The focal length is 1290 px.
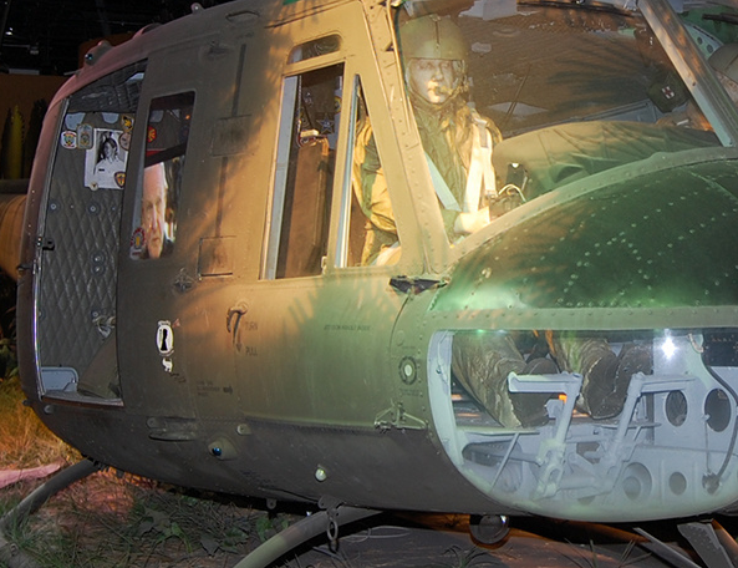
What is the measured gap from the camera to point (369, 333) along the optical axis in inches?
149

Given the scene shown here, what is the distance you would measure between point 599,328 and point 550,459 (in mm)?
474

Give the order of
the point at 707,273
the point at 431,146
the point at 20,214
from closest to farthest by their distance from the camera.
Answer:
1. the point at 707,273
2. the point at 431,146
3. the point at 20,214

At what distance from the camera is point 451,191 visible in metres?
3.89

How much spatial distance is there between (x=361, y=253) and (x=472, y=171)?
0.44 m

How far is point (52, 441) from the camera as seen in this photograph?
955cm

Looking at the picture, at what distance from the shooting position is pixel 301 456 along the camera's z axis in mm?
4184

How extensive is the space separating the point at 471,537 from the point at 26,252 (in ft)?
8.53

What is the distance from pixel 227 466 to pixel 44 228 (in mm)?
2081

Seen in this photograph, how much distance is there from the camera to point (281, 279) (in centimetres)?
429

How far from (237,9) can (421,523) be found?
2.88 metres

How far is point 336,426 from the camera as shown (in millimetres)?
3948

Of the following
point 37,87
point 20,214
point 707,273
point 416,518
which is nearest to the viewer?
point 707,273

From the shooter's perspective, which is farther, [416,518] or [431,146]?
[416,518]

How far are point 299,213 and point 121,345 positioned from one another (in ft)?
3.60

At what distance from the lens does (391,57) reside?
4.01 meters

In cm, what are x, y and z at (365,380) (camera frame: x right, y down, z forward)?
(-1, 28, 379)

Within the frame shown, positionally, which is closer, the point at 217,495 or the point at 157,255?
the point at 157,255

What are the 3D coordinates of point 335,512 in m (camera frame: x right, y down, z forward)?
(-0.11, 0.76, 4.34)

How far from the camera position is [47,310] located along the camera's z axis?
6218 millimetres

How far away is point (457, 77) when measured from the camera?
13.5 ft

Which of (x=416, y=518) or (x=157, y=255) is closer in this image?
(x=157, y=255)

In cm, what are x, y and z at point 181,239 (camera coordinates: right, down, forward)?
(-69, -17, 480)
